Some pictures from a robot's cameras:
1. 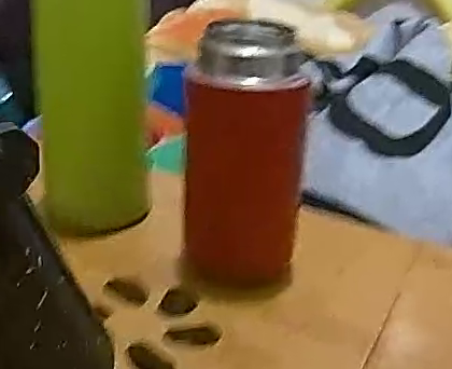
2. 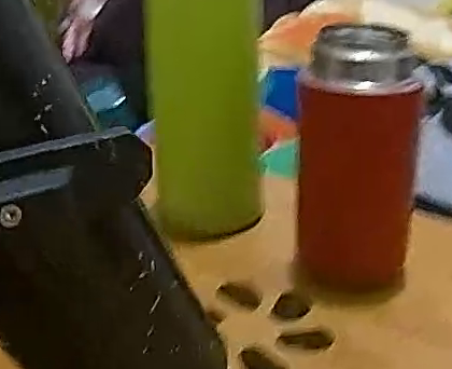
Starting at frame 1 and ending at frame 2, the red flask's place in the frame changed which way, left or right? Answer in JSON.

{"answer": "right"}

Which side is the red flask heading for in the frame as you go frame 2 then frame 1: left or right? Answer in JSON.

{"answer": "left"}

